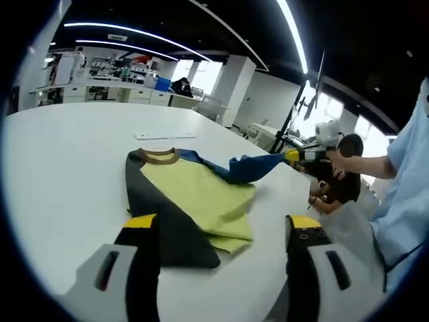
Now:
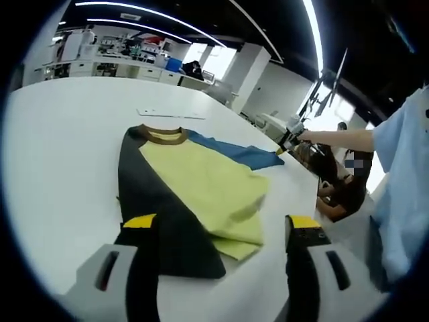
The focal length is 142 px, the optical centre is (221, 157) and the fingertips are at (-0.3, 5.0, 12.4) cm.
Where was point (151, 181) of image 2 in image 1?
[152, 194]
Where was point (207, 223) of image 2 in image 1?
[202, 224]
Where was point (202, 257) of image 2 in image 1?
[199, 251]
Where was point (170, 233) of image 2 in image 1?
[169, 232]
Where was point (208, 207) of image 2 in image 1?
[202, 211]
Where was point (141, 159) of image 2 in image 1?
[143, 178]
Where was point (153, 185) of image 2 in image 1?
[154, 197]
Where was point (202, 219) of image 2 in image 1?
[197, 220]
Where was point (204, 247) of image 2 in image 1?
[199, 243]
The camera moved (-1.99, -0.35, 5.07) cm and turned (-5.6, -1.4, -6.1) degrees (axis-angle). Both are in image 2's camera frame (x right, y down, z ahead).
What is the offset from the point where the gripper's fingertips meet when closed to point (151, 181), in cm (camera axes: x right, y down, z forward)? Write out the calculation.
Match in image 1: (152, 194)
Lens distortion: too large to triangulate
Depth by eye ≈ 17.6 cm
Right of the camera ≈ -9.6 cm
Down from the camera ≈ 3.3 cm
Offset = (right, down, depth) − fingertips = (-9.6, 3.3, 17.6) − (-0.3, 5.0, 12.4) = (-9.3, -1.7, 5.2) cm
Would the fingertips close on that exact spot? no
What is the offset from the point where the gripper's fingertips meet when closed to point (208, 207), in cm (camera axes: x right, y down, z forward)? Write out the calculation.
Match in image 1: (202, 211)
Lens distortion: too large to triangulate
Depth by eye ≈ 21.1 cm
Right of the camera ≈ -1.9 cm
Down from the camera ≈ 7.8 cm
Offset = (right, down, depth) − fingertips = (-1.9, 7.8, 21.1) − (-0.3, 5.0, 12.4) = (-1.6, 2.8, 8.7) cm
Would the fingertips close on that exact spot? no
